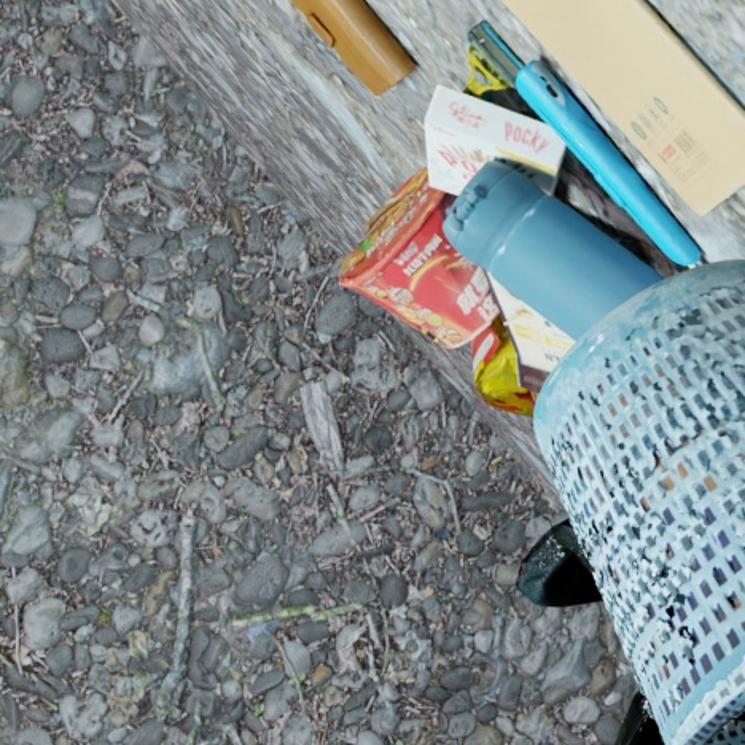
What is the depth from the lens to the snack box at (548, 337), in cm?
97.9
